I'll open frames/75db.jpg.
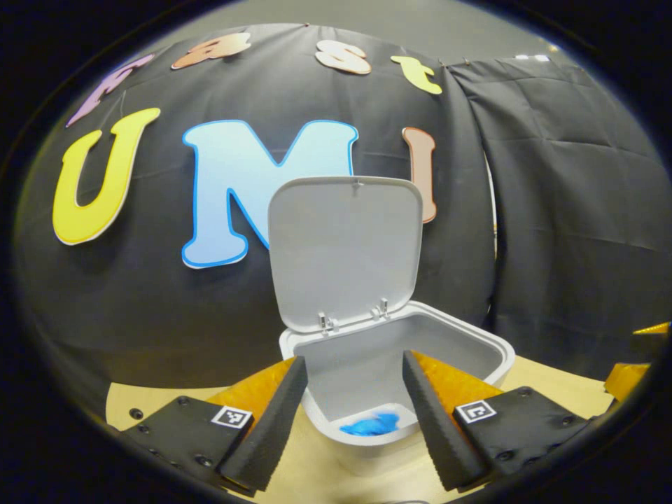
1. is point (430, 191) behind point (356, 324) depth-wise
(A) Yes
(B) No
A
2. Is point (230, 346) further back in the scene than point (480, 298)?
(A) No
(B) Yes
A
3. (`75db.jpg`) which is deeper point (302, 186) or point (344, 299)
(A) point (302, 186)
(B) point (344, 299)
B
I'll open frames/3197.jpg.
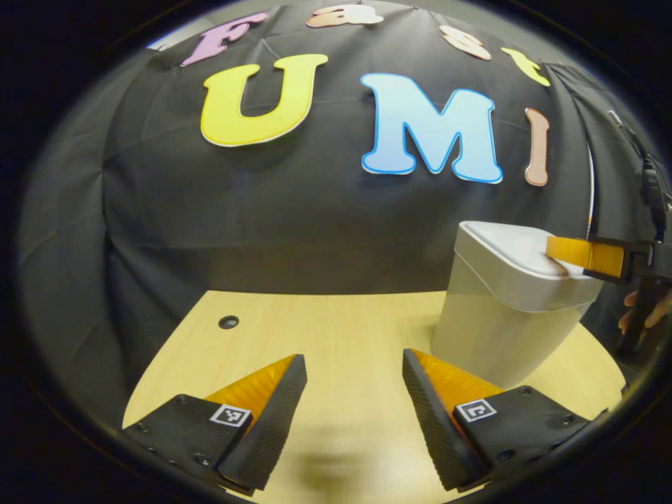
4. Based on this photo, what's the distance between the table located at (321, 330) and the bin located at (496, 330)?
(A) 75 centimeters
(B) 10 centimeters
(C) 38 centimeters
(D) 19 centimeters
C
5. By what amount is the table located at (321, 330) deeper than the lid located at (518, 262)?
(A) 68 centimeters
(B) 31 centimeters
B
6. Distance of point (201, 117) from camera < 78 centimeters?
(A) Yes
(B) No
A
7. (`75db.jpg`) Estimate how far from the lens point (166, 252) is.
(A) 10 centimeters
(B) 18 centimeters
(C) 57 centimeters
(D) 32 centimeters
D
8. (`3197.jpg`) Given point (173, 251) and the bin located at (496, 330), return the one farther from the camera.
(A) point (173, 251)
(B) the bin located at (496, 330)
A
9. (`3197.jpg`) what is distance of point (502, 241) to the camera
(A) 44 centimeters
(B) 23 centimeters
B
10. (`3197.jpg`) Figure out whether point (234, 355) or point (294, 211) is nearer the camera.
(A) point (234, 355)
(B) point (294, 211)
A
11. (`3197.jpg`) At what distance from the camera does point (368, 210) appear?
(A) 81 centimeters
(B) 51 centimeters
B
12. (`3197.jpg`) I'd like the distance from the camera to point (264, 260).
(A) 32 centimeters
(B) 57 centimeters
B
